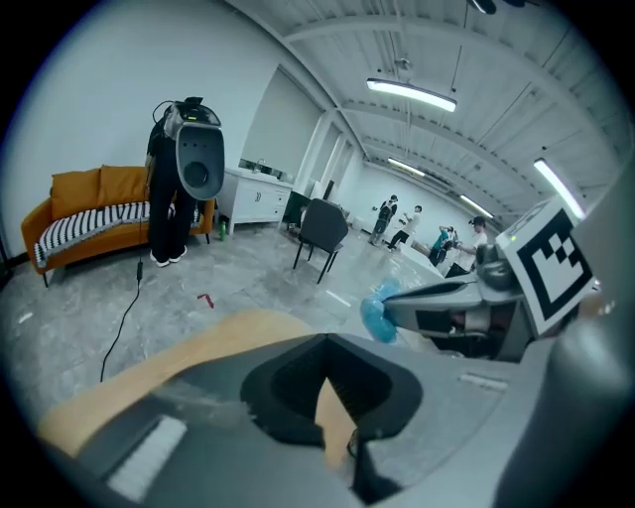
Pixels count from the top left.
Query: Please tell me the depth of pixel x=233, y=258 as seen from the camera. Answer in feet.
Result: 4.6 ft
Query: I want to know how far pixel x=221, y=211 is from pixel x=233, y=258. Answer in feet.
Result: 2.8 ft
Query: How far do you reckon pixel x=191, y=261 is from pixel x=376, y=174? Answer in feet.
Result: 18.5 ft
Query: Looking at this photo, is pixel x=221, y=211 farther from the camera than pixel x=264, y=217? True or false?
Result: false
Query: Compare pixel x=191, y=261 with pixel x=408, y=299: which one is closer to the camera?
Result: pixel x=408, y=299
